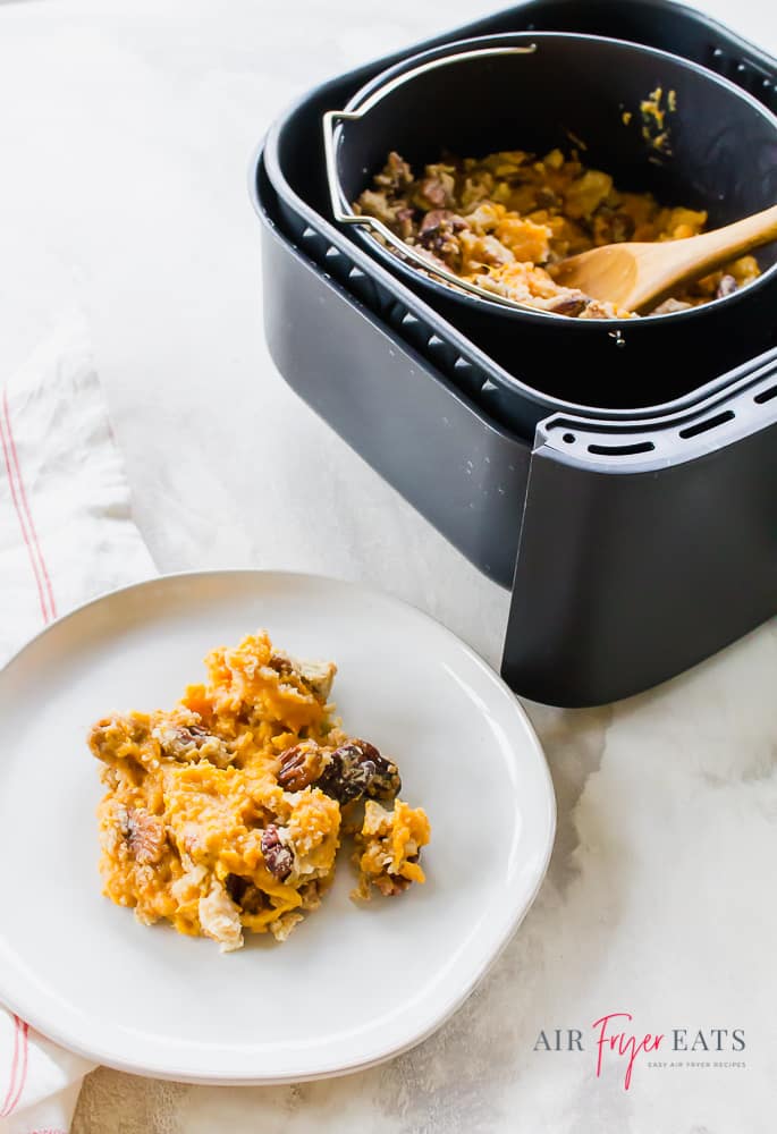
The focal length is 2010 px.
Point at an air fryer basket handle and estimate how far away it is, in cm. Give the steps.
Location: (378, 225)
Endpoints: (400, 75), (416, 265)
Apparent span = √((416 − 400)² + (265 − 75)²) = 191 px
Physical span ≈ 7.7 cm
Distance = focal length × physical span ÷ apparent span = 2010 × 7.7 ÷ 191 = 81.0 cm
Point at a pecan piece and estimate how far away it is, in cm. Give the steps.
Location: (360, 773)
Endpoints: (323, 771), (398, 777)
Apparent span = √((398 − 323)² + (777 − 771)²) = 75 px
Physical span ≈ 2.8 cm
Distance = focal length × physical span ÷ apparent span = 2010 × 2.8 ÷ 75 = 75.0 cm
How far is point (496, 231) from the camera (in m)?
0.901
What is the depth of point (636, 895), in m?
0.755
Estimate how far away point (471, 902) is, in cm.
72.5
